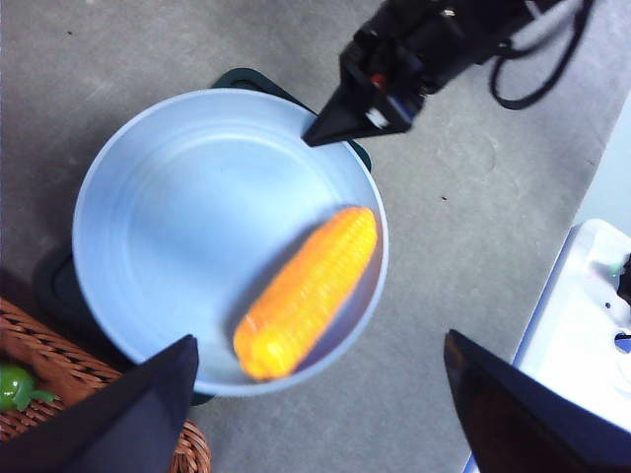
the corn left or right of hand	left
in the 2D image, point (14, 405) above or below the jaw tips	below
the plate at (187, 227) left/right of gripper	left
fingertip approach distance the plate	0.213 m
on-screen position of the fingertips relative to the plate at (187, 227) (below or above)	below
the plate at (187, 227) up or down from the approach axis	down
